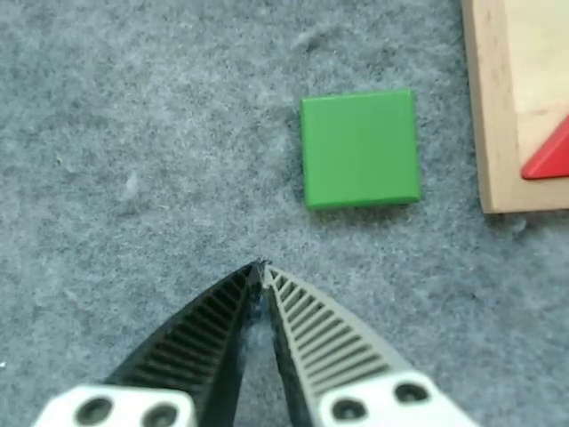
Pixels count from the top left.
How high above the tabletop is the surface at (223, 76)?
0.0 cm
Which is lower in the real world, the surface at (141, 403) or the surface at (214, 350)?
The surface at (214, 350)
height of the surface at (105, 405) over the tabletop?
6.1 cm
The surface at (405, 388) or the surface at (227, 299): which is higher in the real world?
The surface at (405, 388)
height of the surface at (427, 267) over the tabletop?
0.0 cm
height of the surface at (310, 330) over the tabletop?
3.5 cm
